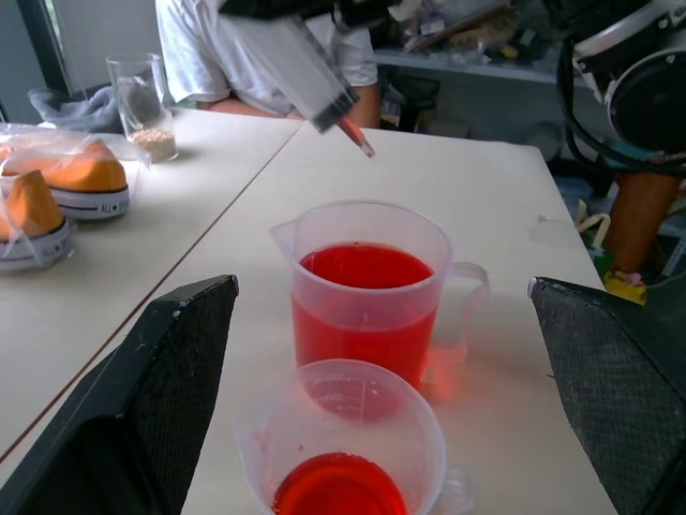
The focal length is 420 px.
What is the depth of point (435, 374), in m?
0.286
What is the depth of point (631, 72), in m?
0.240
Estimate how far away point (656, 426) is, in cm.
6.0
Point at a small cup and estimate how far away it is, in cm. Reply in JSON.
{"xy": [139, 81], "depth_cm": 50.5}
